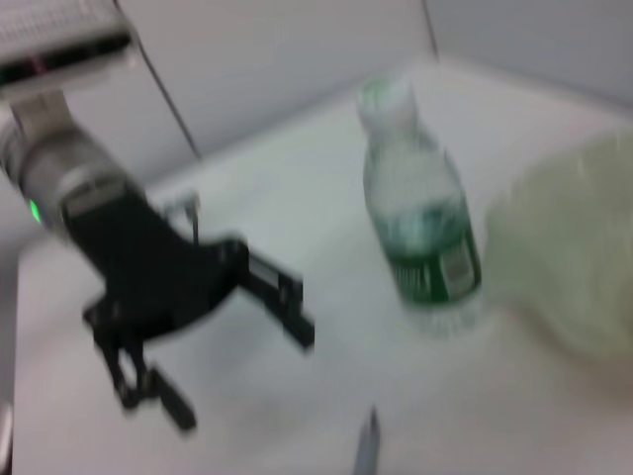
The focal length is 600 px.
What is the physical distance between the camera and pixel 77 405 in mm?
481

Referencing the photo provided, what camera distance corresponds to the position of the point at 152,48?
72.4 centimetres

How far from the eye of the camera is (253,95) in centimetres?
78.4

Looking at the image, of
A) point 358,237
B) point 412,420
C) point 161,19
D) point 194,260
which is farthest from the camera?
point 161,19

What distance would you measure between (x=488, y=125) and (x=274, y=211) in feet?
0.816

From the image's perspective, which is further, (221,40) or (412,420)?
(221,40)

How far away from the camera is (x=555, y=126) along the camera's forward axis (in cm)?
60.3

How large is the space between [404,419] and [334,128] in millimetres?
481

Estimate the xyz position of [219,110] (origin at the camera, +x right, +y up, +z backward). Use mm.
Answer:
(-136, 167, -782)

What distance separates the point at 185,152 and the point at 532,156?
1.460 ft

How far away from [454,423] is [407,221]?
0.122m

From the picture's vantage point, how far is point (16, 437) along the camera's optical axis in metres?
0.473

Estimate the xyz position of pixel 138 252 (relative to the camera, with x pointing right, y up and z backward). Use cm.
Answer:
(-9.9, -0.7, -32.4)

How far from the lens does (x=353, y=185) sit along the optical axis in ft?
2.077

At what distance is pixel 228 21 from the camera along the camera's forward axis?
0.731 m

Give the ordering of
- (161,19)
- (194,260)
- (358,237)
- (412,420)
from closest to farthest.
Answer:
(194,260)
(412,420)
(358,237)
(161,19)

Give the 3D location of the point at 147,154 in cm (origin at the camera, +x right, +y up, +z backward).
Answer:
(-22.7, 10.9, -77.9)

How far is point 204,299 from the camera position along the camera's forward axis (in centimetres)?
30.3

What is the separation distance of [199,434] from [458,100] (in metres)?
0.499

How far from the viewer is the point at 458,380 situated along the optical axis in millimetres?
380

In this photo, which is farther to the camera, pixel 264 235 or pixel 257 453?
pixel 264 235

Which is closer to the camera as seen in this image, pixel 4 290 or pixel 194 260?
pixel 194 260

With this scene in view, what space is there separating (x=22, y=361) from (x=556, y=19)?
59.7 centimetres
